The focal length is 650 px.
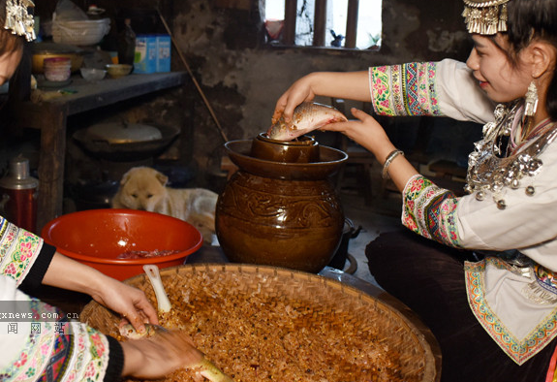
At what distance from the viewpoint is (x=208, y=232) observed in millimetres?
3941

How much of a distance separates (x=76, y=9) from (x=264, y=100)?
1.86 m

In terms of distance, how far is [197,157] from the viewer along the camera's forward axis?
610 centimetres

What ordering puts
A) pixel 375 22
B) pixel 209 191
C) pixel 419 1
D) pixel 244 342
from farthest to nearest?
pixel 375 22
pixel 419 1
pixel 209 191
pixel 244 342

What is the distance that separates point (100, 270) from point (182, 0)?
4350 millimetres

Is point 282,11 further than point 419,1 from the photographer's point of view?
Yes

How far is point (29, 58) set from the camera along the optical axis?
11.6 feet

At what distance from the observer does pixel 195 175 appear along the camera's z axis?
5252mm

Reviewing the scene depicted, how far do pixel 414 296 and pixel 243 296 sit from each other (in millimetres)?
689

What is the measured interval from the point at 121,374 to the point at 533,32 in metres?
1.29

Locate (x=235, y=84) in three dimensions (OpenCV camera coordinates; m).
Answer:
(-0.38, -0.95, 5.74)

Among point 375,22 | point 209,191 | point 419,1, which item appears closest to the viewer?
point 209,191

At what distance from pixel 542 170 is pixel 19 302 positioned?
128 cm

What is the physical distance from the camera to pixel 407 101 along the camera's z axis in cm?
238

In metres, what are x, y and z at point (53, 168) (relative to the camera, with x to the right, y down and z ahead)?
(-1.20, -0.12, 3.43)

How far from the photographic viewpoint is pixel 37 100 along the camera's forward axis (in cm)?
345

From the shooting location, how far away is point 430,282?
2120 mm

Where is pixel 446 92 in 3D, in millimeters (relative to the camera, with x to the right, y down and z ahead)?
(595, -350, 2306)

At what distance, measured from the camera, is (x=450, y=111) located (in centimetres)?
234

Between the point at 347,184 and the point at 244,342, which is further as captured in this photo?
the point at 347,184

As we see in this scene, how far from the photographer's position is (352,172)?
576 centimetres

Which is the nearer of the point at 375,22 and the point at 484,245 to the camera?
the point at 484,245

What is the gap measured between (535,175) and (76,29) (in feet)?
11.5
